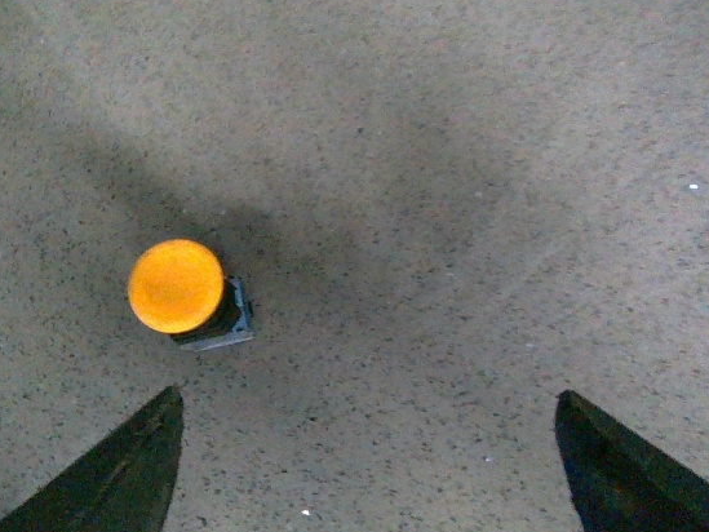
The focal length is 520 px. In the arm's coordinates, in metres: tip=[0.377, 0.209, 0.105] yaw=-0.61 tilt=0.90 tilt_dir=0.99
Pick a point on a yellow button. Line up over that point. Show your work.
Yellow button: pixel (177, 279)
Going straight down, the gripper lands at: (355, 456)
Offset right in the picture ≈ -0.068 m
Offset up in the picture ≈ 0.059 m
Picture right, in the arm's axes = (cos(yaw), sin(yaw)) = (cos(-0.61), sin(-0.61)) = (0.820, -0.573)
Picture up, in the arm's axes = (-sin(yaw), cos(yaw)) = (0.573, 0.820)
Move = offset right × picture right + offset up × picture up = -0.068 × (0.820, -0.573) + 0.059 × (0.573, 0.820) = (-0.022, 0.087) m
New position = tip + move = (0.377, 0.209) + (-0.022, 0.087) = (0.355, 0.296) m
Distance to move = √((-0.022)² + 0.087²) = 0.090 m
Lined up before the move (within 0.02 m)? 0.090 ≥ 0.02, so no
